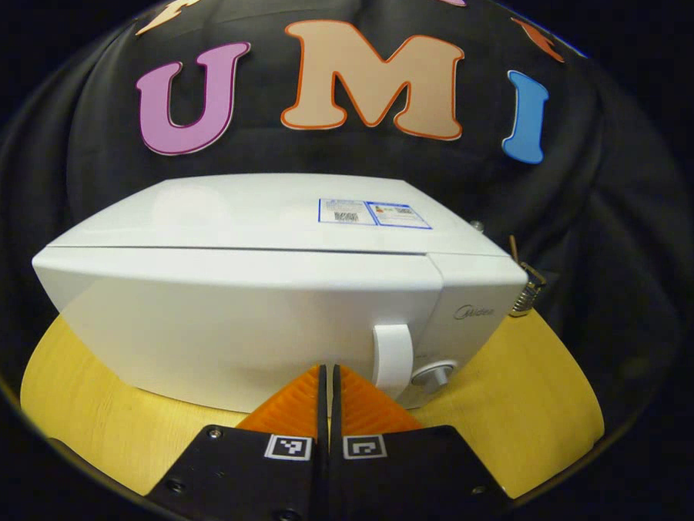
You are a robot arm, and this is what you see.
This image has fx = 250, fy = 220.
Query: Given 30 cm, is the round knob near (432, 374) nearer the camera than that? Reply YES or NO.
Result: YES
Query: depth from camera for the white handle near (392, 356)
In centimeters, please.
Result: About 11.9 cm
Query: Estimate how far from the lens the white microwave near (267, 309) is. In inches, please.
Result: About 4.4 in
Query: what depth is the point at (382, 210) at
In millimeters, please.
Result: About 193 mm
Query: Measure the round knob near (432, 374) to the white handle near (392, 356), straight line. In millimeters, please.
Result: About 78 mm
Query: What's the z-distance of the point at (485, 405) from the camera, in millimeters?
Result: About 252 mm
